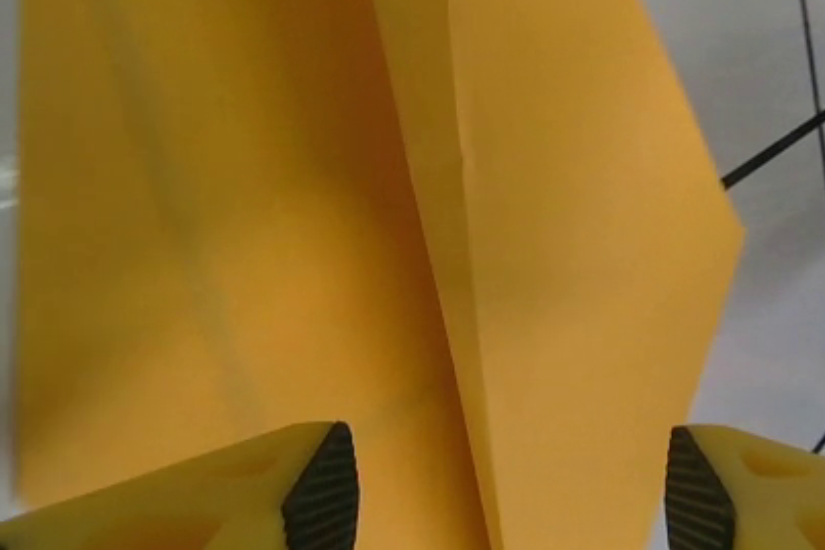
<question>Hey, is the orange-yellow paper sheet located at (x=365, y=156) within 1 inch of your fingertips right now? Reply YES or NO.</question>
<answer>NO.</answer>
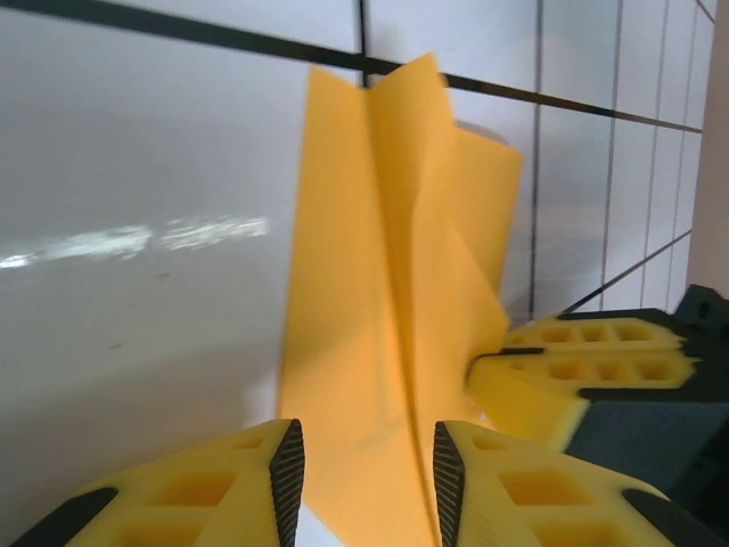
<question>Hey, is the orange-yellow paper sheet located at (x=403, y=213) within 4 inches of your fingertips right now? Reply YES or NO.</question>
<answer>YES.</answer>
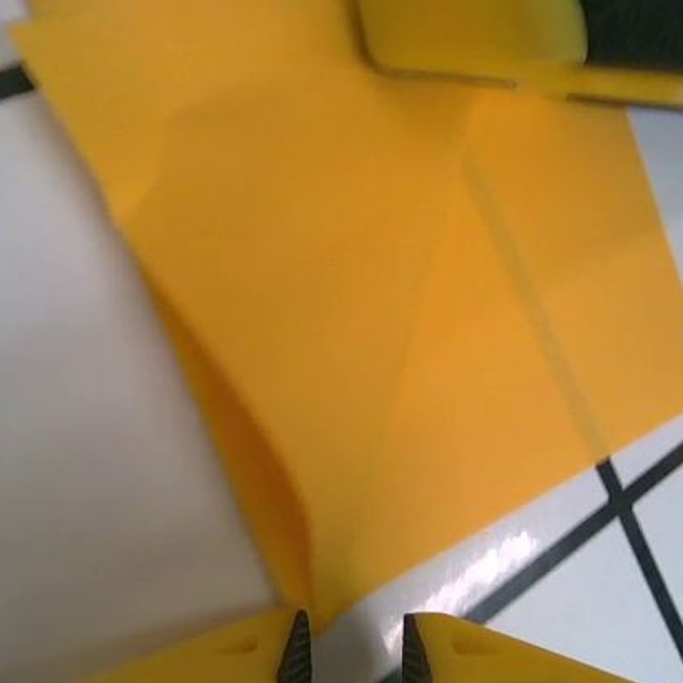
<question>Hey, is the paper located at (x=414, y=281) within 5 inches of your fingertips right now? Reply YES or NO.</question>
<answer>YES.</answer>
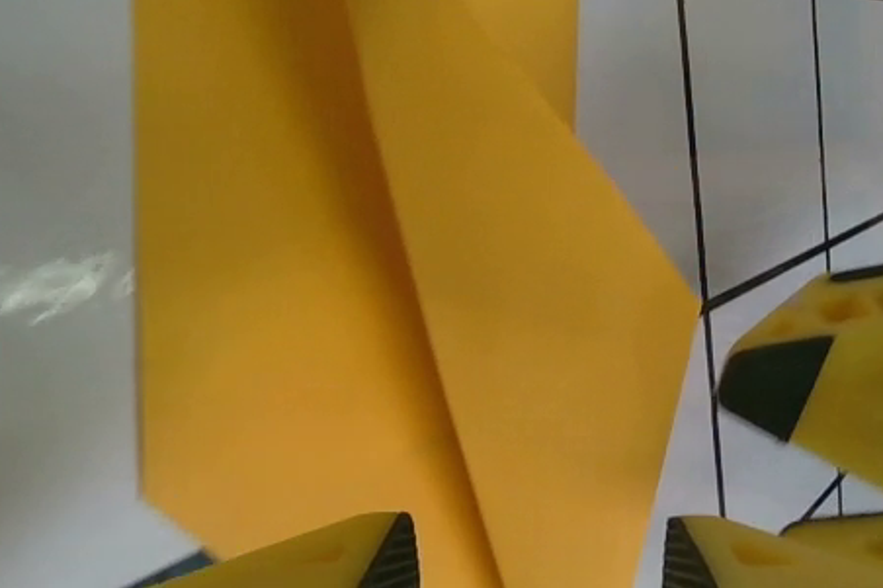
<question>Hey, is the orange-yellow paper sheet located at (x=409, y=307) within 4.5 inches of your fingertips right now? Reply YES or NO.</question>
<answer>YES.</answer>
